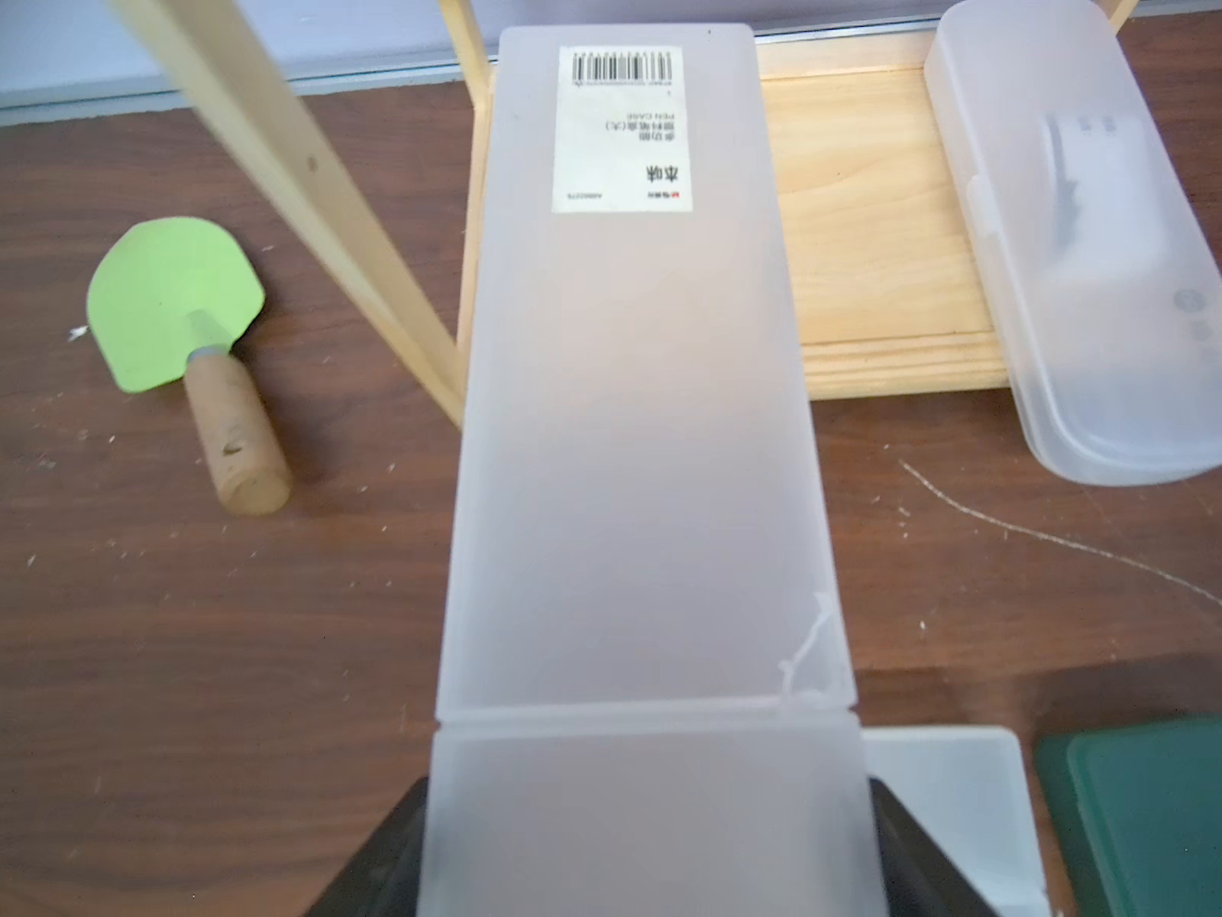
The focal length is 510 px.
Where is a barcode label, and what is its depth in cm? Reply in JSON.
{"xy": [616, 68], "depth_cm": 13.8}
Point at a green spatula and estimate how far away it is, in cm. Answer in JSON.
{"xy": [173, 288], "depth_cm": 24.9}
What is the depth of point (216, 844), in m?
0.183
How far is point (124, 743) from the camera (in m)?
0.194
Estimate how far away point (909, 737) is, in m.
0.167
